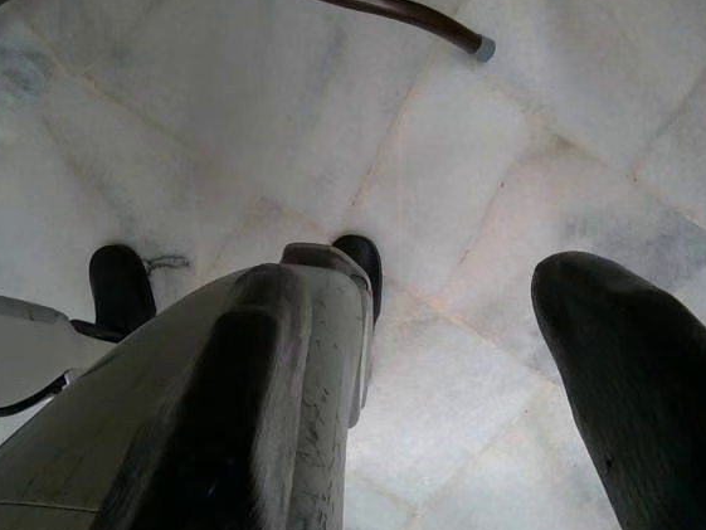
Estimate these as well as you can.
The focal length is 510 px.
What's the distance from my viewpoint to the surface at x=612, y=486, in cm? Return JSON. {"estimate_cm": 7.5}
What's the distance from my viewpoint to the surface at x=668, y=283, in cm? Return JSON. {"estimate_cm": 60.4}
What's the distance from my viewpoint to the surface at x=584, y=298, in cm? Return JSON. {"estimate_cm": 8.3}
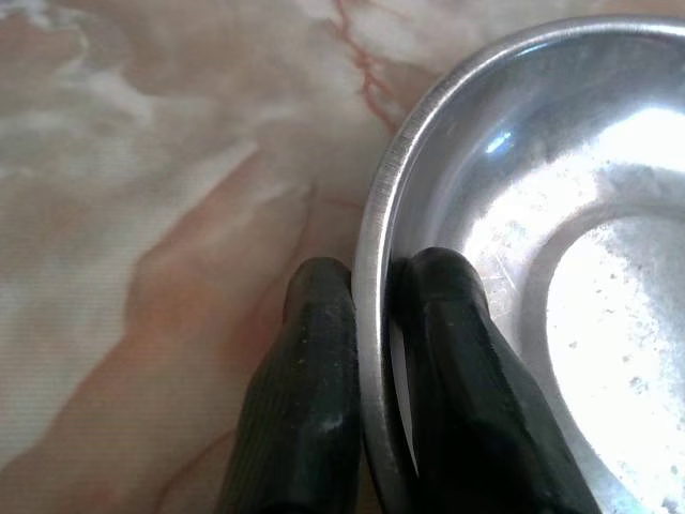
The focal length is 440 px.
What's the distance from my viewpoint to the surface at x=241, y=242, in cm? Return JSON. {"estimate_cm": 11.8}
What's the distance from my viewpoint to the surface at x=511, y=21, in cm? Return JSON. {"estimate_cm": 16.2}
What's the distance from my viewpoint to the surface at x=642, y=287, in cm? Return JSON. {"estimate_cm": 11.9}
